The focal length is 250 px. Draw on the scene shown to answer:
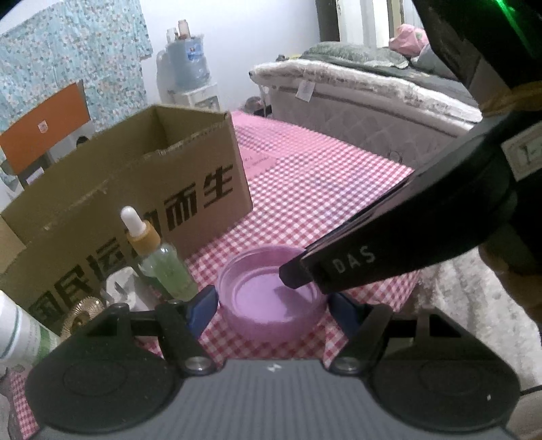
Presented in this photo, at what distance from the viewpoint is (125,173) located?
156 mm

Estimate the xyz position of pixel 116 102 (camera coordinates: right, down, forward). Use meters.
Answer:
(-1.114, -0.900, 1.372)

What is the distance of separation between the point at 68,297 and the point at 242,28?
2.291 metres

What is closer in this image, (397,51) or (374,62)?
(374,62)

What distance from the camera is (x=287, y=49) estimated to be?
200.1 centimetres

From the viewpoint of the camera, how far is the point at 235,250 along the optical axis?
9.46 inches

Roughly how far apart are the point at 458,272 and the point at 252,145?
1.156ft

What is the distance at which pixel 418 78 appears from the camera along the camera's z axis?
51.5 cm

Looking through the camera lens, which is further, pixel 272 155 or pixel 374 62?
pixel 374 62

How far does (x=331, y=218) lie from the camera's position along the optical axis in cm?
25.9

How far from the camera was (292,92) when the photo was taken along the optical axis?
0.706 metres

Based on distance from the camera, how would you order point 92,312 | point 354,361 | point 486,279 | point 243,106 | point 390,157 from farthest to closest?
point 243,106, point 390,157, point 486,279, point 92,312, point 354,361

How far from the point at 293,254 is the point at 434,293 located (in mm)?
171

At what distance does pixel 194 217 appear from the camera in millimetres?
222

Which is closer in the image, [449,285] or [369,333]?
[369,333]

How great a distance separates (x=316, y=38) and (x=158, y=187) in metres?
2.870

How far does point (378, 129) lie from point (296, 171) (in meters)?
0.386

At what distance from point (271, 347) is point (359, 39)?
3662 millimetres

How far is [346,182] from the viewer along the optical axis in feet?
0.994

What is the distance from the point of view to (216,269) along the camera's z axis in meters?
0.228

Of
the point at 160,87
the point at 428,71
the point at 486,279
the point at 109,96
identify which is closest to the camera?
the point at 486,279

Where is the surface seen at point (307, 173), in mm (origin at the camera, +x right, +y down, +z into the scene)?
(46, -74, 328)

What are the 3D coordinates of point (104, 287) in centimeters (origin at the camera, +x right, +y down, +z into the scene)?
(-14.6, 5.1, 17.9)
